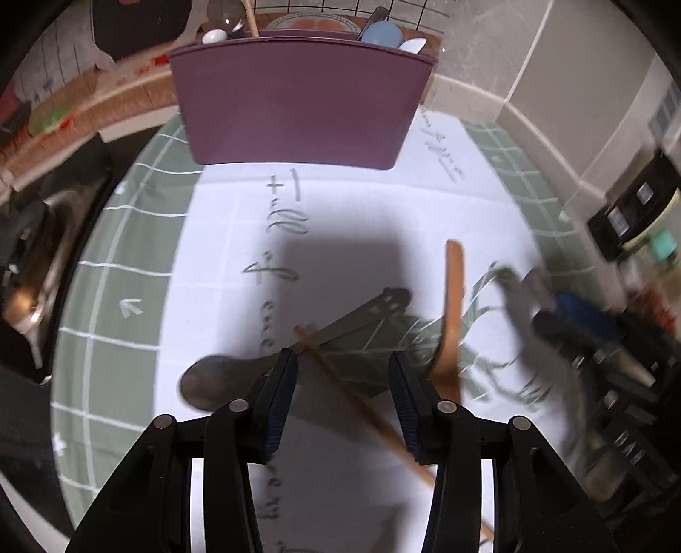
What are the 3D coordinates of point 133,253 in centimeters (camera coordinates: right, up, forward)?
(-13.7, 2.3, 13.2)

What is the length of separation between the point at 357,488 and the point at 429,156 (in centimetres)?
27.6

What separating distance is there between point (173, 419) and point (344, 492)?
0.087 metres

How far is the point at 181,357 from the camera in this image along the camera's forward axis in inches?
4.66

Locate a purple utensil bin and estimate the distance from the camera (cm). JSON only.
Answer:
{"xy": [298, 98], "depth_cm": 14.3}

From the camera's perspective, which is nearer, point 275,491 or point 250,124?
point 275,491

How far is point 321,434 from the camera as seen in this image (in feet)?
0.369

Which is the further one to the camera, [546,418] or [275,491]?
[546,418]

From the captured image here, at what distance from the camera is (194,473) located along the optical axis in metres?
0.092

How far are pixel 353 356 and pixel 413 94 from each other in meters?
0.177

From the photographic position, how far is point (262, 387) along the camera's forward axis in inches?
3.42

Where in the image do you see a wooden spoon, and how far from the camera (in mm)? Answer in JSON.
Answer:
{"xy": [451, 315], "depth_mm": 152}

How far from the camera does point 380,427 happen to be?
118 mm

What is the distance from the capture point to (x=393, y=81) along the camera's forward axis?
0.132 m

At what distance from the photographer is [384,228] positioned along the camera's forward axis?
17.6cm

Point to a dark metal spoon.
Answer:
(298, 345)

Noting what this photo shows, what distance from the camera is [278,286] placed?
0.478 feet

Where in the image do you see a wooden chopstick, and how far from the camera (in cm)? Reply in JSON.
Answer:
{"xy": [341, 383], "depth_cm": 12.6}

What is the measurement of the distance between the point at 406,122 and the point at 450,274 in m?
0.118

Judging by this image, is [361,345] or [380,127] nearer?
[361,345]

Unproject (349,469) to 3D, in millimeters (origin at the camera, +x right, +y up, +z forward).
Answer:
(4, -89, 106)
